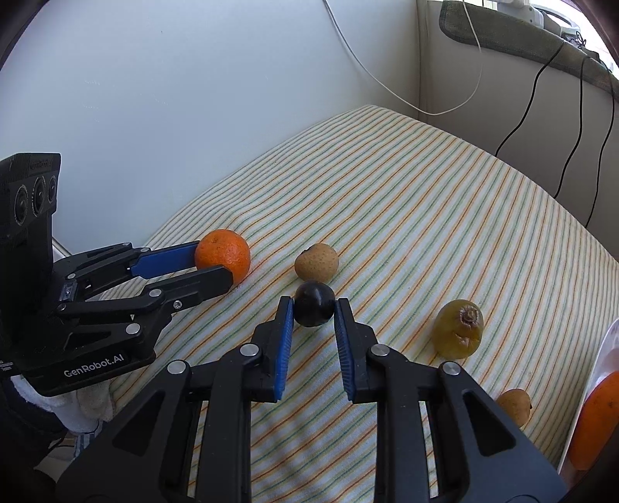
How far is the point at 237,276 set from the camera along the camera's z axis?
0.500 feet

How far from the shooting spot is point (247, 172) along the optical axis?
9.80 inches

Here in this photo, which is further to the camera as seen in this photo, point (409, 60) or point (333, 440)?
point (409, 60)

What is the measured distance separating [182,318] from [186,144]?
168 mm

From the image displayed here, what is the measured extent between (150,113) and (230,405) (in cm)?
23.5

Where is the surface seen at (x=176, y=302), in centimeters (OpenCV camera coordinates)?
(-6.8, 2.9, 10.4)

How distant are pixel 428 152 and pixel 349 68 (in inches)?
6.53

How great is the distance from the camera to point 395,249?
16.1 cm

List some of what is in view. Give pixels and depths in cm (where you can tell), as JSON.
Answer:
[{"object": "brown speckled rounded fruit", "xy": [316, 262], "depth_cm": 14.5}, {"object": "small dark purple round fruit", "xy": [314, 310], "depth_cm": 11.5}, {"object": "small tan fruit", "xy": [515, 406]}]

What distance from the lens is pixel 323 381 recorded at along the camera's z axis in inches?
4.64

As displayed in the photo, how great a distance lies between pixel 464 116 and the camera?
1.033 feet

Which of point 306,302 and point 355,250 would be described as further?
point 355,250

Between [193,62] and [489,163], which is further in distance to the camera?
[489,163]

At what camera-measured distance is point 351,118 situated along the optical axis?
28.2 cm

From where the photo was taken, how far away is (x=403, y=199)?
0.187 m

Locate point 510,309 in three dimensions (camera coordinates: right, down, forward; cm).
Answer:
(13.5, 4.4, 11.5)

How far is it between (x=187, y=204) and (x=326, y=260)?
0.604 feet

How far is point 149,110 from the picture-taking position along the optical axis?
0.156m
